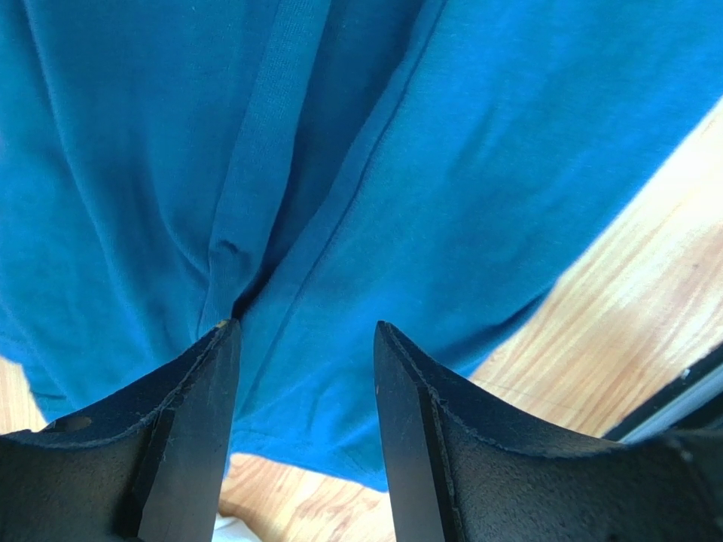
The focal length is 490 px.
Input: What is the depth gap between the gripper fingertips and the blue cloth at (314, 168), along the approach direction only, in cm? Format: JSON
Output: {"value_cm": 4.0}
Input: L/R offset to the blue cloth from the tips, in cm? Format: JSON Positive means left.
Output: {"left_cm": -0.2}
